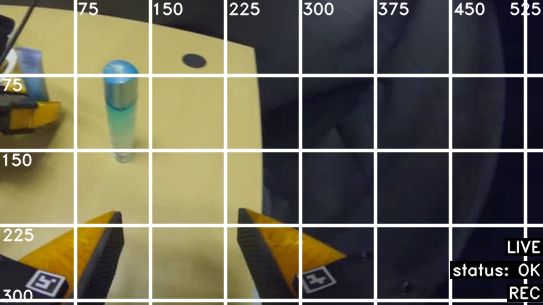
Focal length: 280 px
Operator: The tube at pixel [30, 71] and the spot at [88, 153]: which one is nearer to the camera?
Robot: the tube at pixel [30, 71]
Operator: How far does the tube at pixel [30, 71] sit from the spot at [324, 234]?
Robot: 1234 mm
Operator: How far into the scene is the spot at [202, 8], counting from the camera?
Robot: 598 mm
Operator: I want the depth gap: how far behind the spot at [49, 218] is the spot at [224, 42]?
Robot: 449 mm
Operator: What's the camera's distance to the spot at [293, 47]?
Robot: 763 mm
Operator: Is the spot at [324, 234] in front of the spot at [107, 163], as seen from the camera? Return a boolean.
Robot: false
